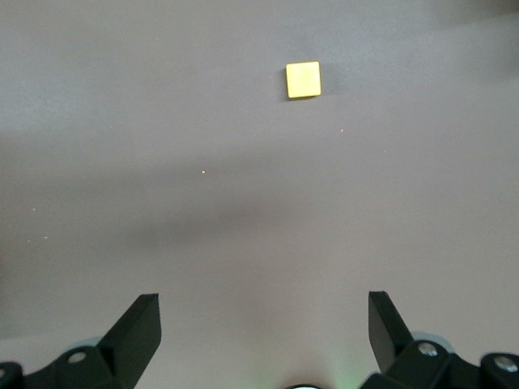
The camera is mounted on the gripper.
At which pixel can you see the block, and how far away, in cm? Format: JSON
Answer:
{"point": [303, 79], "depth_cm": 54.2}
